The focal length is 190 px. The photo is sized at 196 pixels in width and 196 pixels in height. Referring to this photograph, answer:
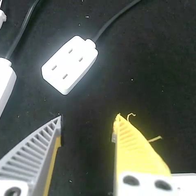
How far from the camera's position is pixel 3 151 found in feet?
0.487

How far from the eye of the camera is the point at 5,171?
0.258 ft

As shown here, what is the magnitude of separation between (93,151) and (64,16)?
141mm

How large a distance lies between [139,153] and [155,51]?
137 millimetres

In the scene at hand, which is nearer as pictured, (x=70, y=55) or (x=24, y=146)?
(x=24, y=146)

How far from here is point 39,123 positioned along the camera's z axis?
159mm

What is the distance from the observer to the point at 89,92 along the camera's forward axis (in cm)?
17.6

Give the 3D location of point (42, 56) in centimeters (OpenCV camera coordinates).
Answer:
(-5.4, -4.1, 17.8)

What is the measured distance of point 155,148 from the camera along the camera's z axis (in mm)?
172

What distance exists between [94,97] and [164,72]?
0.077 meters

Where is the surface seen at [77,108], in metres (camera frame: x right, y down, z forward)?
(-0.019, 0.010, 0.170)

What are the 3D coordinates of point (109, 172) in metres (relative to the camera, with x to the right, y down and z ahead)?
(0.010, 0.063, 0.159)

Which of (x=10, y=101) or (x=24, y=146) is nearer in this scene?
(x=24, y=146)

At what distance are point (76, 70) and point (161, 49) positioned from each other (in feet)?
0.329

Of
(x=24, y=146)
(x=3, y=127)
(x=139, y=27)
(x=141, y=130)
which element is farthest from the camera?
(x=139, y=27)

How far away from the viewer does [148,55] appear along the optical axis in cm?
19.9

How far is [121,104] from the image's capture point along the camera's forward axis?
17.8 cm

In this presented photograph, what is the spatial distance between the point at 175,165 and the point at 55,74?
5.14 inches

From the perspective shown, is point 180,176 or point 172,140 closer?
point 180,176

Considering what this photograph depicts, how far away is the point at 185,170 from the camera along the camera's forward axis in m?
0.171

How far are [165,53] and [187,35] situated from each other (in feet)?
0.121

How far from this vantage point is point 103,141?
16.6 cm

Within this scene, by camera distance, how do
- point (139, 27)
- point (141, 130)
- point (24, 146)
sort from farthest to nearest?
1. point (139, 27)
2. point (141, 130)
3. point (24, 146)
